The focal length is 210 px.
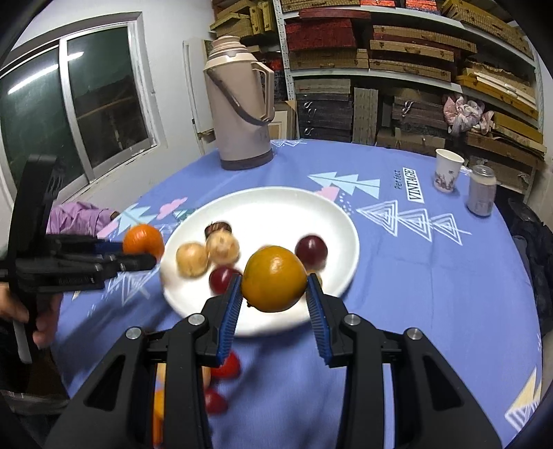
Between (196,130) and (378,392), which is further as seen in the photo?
(196,130)

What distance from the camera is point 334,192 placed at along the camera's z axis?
15.81 inches

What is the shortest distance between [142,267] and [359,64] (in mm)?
1428

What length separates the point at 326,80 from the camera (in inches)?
44.16

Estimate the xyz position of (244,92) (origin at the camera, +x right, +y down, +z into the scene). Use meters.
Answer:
(-0.071, -0.335, 0.447)

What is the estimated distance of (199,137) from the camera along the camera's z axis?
152.4 cm

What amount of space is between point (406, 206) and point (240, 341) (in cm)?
35.0

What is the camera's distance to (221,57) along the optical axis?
389 mm

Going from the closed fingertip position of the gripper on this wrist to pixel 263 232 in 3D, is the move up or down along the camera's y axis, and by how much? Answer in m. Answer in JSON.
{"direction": "up", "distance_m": 0.029}

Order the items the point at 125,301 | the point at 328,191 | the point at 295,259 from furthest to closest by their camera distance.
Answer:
1. the point at 328,191
2. the point at 125,301
3. the point at 295,259

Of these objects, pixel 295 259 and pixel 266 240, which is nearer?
pixel 295 259

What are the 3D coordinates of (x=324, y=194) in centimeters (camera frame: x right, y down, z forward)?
(9.9, -6.3, 39.8)

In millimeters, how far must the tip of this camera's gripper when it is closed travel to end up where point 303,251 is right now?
112

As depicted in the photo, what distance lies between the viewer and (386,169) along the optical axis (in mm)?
462

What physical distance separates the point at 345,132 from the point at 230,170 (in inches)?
41.74

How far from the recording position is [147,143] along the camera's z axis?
125.5 cm

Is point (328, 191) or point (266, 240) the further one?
point (328, 191)

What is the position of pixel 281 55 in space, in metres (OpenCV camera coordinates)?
(0.061, -1.203, 1.119)

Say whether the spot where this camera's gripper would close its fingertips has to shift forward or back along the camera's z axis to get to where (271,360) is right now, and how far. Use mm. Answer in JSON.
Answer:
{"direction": "forward", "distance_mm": 45}

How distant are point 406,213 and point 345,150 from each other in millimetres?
331

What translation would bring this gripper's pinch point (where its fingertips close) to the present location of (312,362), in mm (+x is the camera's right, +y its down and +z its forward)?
(35, 90, 38)

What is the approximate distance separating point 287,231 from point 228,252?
0.324 ft

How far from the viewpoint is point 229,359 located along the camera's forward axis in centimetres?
15.7

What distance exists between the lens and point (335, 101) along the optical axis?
1182 millimetres

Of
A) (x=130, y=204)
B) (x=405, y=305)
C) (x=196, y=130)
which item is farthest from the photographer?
(x=196, y=130)

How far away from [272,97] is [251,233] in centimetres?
37.8

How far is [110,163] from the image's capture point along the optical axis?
1048mm
